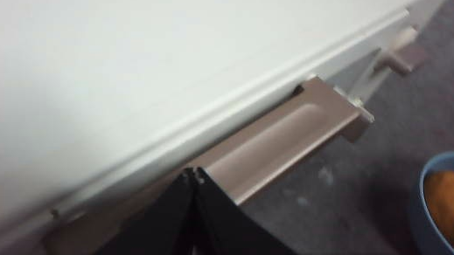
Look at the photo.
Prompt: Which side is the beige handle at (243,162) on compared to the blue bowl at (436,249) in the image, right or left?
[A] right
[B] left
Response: B

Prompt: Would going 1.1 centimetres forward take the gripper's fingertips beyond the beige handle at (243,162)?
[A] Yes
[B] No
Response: B

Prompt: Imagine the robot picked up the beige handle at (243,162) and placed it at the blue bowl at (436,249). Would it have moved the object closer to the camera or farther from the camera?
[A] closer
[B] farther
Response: B

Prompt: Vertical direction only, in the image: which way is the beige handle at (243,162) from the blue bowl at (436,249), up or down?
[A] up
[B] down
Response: A

